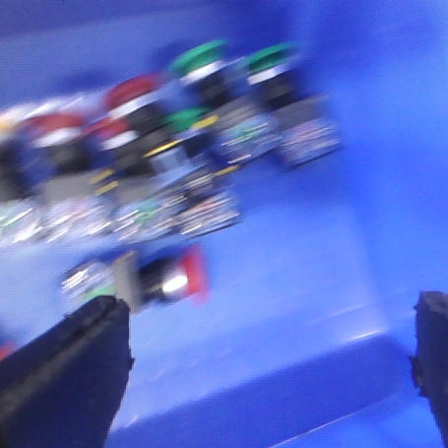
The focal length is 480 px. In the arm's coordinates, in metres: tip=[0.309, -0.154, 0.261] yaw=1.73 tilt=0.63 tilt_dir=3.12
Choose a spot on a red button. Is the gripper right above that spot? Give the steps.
Red button: at (164, 279)
Where the gripper would land: (215, 348)
Gap right in the picture: about -0.034 m
Gap up in the picture: about 0.040 m
Picture right, in the arm's axes = (cos(yaw), sin(yaw)) = (cos(1.73), sin(1.73)) = (-0.159, 0.987)
Picture up, in the arm's axes = (-sin(yaw), cos(yaw)) = (-0.987, -0.159)
Move = gap right * picture right + gap up * picture up = -0.034 * (-0.159, 0.987) + 0.040 * (-0.987, -0.159) = (-0.034, -0.040) m
New position = tip + move = (0.309, -0.154) + (-0.034, -0.040) = (0.275, -0.194) m
Length of the move = sqrt((-0.034)^2 + (-0.040)^2) = 0.052 m
Lined up (within 0.02 m)? 0.052 >= 0.02, so no
